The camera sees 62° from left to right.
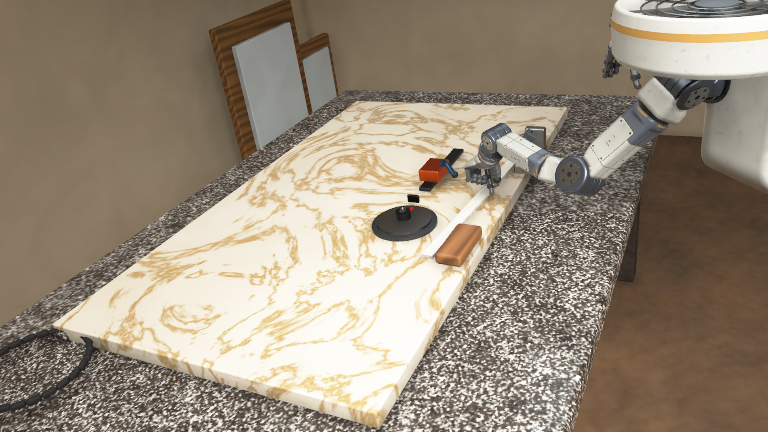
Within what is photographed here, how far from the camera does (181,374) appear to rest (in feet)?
4.322

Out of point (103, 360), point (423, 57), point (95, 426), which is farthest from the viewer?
point (423, 57)

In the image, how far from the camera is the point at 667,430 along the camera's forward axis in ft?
6.487

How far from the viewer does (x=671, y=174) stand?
11.214ft

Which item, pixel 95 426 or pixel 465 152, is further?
pixel 465 152

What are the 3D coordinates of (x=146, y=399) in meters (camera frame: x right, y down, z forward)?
(-0.471, 0.364, 1.265)

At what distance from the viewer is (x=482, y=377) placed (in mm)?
1194

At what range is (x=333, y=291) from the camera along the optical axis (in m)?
1.436

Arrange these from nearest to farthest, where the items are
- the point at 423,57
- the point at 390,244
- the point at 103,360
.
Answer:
the point at 103,360 < the point at 390,244 < the point at 423,57

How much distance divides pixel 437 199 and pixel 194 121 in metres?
2.371

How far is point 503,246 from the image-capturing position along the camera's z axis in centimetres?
157.8

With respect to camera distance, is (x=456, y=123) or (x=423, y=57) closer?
(x=456, y=123)

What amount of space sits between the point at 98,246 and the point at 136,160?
0.490 m

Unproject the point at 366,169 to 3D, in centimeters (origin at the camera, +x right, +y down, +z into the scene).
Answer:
(-5.5, -14.6, 199.8)

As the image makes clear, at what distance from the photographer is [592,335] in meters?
1.256

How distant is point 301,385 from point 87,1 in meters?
2.576

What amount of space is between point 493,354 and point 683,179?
2551mm

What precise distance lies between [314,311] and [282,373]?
0.628 feet

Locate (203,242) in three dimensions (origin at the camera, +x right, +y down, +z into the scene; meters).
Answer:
(-0.487, 0.071, 1.722)

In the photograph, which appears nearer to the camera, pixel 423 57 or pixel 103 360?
pixel 103 360

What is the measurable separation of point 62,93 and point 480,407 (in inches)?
102.97

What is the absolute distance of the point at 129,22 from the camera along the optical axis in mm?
3232

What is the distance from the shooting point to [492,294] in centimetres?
141.3
